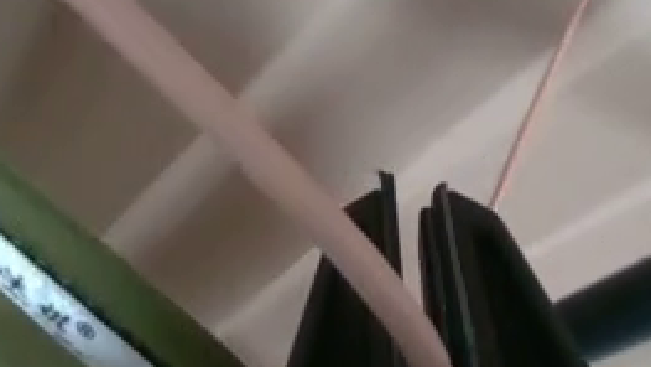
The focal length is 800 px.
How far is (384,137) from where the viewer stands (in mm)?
691

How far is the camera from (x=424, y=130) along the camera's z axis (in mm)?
687

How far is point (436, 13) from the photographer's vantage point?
55.5 cm

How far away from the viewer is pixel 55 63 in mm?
595
